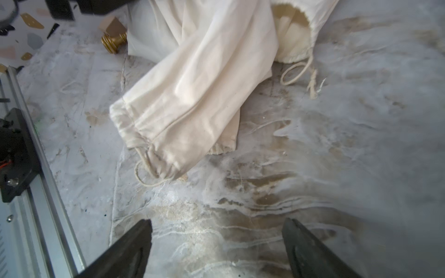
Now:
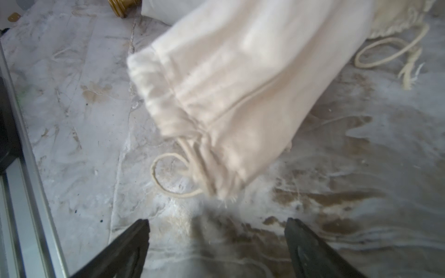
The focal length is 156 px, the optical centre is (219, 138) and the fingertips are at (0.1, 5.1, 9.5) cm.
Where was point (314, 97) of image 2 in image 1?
[228, 114]
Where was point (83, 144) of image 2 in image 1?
[89, 159]
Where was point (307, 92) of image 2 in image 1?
[225, 112]
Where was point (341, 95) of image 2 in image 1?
[271, 106]
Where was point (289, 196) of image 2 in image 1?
[235, 182]
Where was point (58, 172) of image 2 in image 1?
[71, 182]
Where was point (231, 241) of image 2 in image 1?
[196, 218]
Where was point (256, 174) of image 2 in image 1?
[188, 165]
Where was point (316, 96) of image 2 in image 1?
[229, 113]
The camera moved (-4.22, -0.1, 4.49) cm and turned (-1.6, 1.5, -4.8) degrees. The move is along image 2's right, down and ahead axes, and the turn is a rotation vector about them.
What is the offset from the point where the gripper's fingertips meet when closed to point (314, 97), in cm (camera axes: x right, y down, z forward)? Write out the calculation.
In image 1: (228, 114)
Lens distortion: small
Corrected for the turn = (228, 114) rotated by (1.6, -1.5, 4.8) degrees = (226, 110)
Parallax in x = 226 − 314 = -88 px
Pixels from centre = 226 − 219 = 7 px
Depth = (focal length × move right − pixels from centre × move ahead) ÷ parallax = (156 × (-4.22) − 7 × 4.49) ÷ (-88) = (-658.32 − 31.43) ÷ (-88) = -689.75 ÷ (-88) = 7.8 cm
Right of the camera ≈ 4.8 cm
Down from the camera ≈ -1.9 cm
From the fingertips = (right, down, depth) − fingertips = (4.8, -1.9, 7.8) − (0.1, 5.1, 9.5) = (4.7, -7.0, -1.7) cm
Between the fingers? no
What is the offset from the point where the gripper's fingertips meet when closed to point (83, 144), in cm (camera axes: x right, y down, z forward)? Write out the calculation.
In image 1: (89, 159)
Lens distortion: small
Corrected for the turn = (89, 159) rotated by (1.6, -1.5, 4.8) degrees = (81, 144)
Parallax in x = 81 − 83 = -2 px, too small to triangulate
Depth ≈ 18.1 cm
Right of the camera = (x − centre x) × depth ÷ focal length = (83 − 219) × 18.1 ÷ 156 = -15.8 cm
Down from the camera = (y − centre y) × depth ÷ focal length = (144 − 138) × 18.1 ÷ 156 = 0.7 cm
From the fingertips = (right, down, depth) − fingertips = (-15.8, 0.7, 18.1) − (0.1, 5.1, 9.5) = (-15.9, -4.4, 8.6) cm
Between the fingers? no
